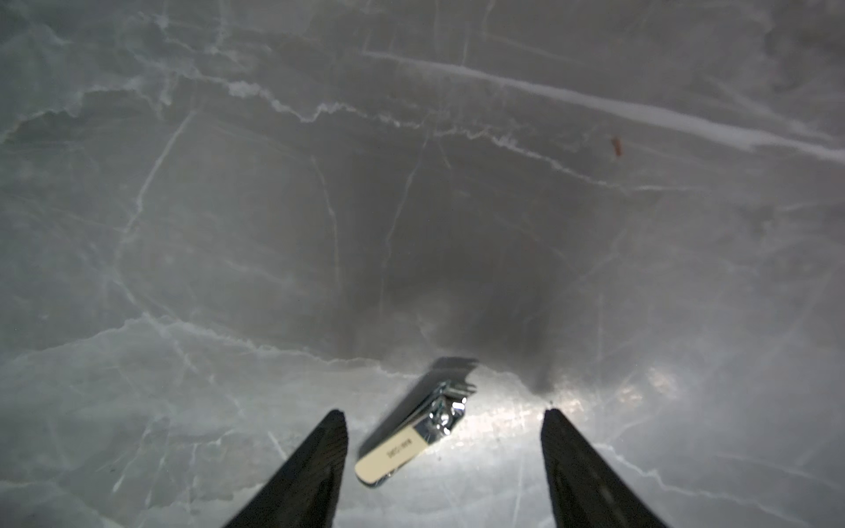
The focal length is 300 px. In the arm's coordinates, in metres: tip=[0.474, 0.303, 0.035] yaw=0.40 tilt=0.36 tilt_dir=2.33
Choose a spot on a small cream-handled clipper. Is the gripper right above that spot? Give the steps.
Small cream-handled clipper: pixel (413, 438)
Spot straight below the gripper: (436, 395)
Error right in the picture ≈ -0.008 m
Error up in the picture ≈ -0.017 m
Picture right, in the arm's axes = (cos(yaw), sin(yaw)) = (cos(0.40), sin(0.40)) = (0.921, 0.389)
Picture up, in the arm's axes = (-sin(yaw), cos(yaw)) = (-0.389, 0.921)
Move = error right × picture right + error up × picture up = -0.008 × (0.921, 0.389) + (-0.017) × (-0.389, 0.921) = (-0.001, -0.019) m
New position = tip + move = (0.474, 0.303) + (-0.001, -0.019) = (0.473, 0.284) m
Length of the move = √((-0.001)² + (-0.019)²) = 0.019 m
Lined up (within 0.02 m)? 0.019 < 0.02, so yes
